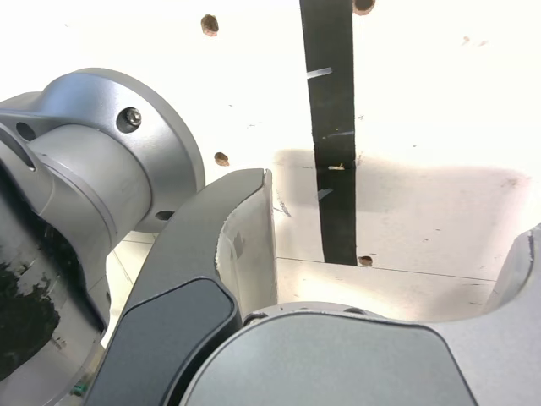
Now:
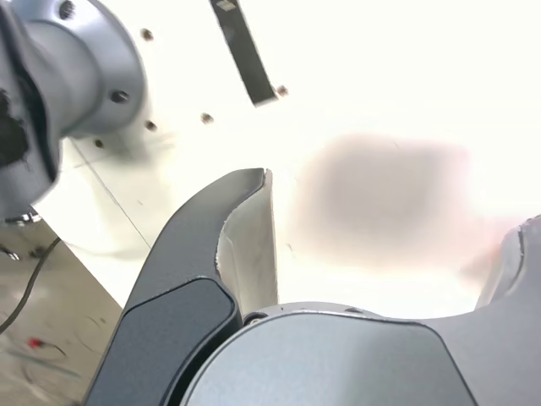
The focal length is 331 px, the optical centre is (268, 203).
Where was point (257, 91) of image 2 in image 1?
[335, 252]
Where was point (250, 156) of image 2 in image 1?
[300, 297]
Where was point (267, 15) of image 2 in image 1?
[383, 196]
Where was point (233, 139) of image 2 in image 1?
[287, 278]
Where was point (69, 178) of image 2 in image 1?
hidden
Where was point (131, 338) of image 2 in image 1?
on the gripper
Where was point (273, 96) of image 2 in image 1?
[352, 262]
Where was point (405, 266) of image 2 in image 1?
out of view
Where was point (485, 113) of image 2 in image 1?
out of view
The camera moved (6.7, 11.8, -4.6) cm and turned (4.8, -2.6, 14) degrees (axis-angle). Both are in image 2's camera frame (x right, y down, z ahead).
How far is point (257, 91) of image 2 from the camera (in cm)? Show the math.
Same point in image 1: (335, 252)
Lens distortion: small
With the camera's turn undone = (335, 252) rotated by (-4.8, 2.6, -14) degrees = (365, 261)
Disparity in y = 261 - 91 = 170 px
Pixels from centre = 261 - 203 = 58 px
Depth = (focal length * move down - pixels from centre * move ahead) / disparity = (331 * 11.8 - 58 * (-4.6)) / 170 = (3905.8 - (-266.8)) / 170 = 4172.6 / 170 = 24.5 cm
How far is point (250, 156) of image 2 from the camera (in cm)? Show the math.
Same point in image 1: (300, 297)
Lens distortion: small
With the camera's turn undone = (300, 297) rotated by (-4.8, 2.6, -14) degrees = (342, 315)
Disparity in y = 315 - 156 = 159 px
Pixels from centre = 315 - 203 = 112 px
Depth = (focal length * move down - pixels from centre * move ahead) / disparity = (331 * 11.8 - 112 * (-4.6)) / 159 = (3905.8 - (-515.2)) / 159 = 4421 / 159 = 27.8 cm
